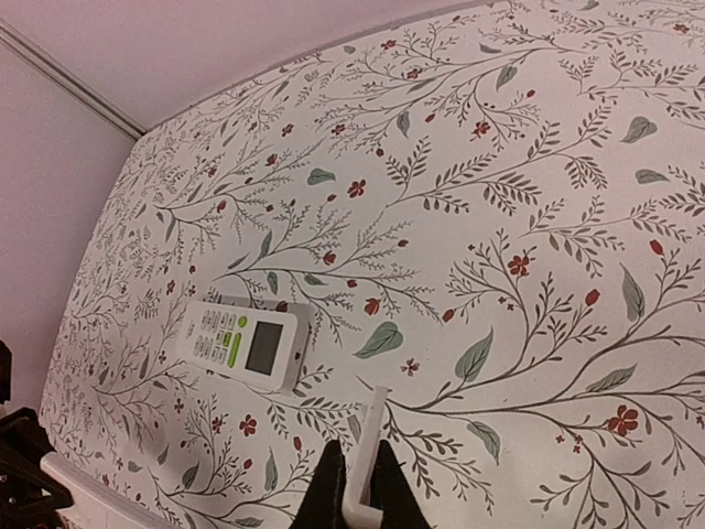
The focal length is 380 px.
the white remote at (253,346) width (centimetres):
5
